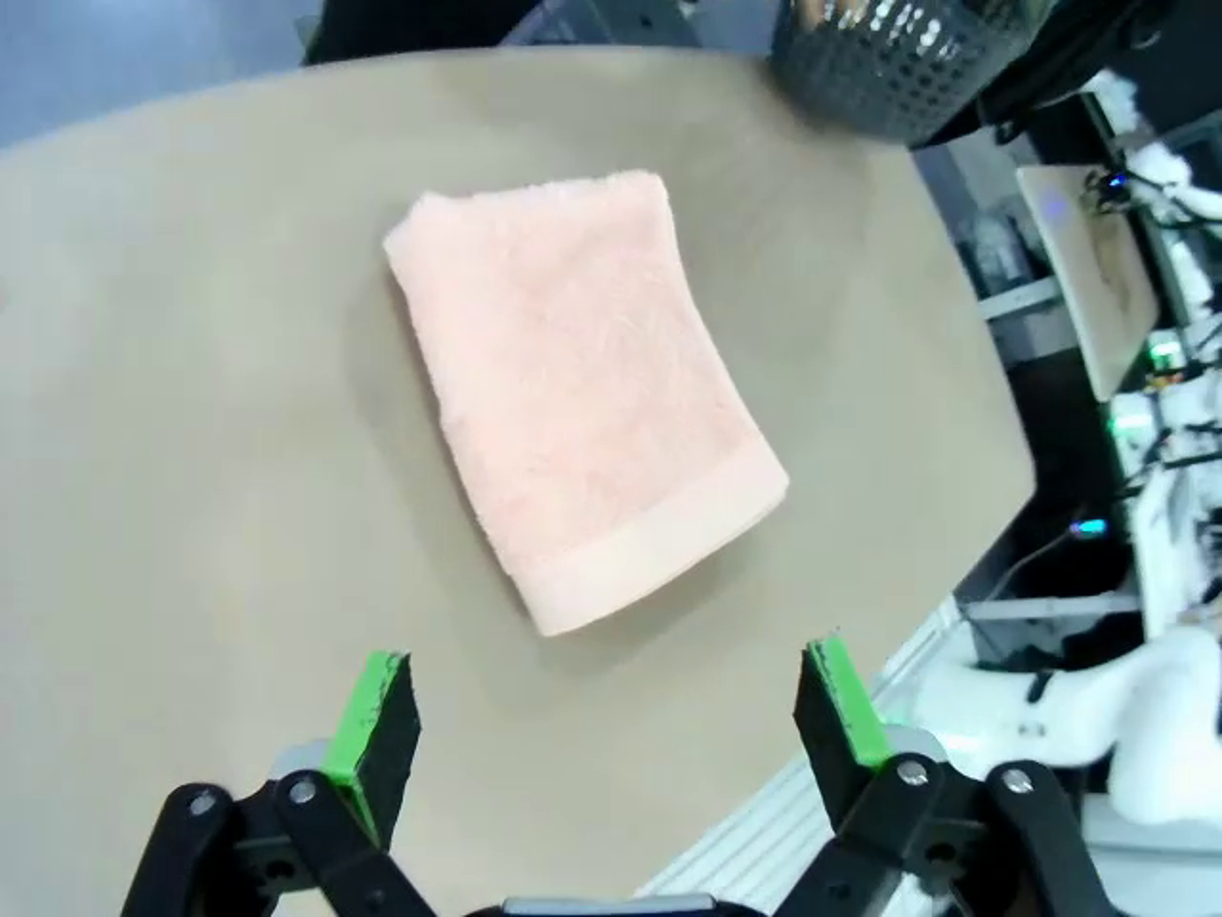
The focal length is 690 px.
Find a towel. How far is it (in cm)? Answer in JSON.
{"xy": [573, 407], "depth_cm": 37.5}
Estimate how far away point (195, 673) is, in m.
0.297
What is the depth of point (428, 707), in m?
0.359
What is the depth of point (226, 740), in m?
0.298
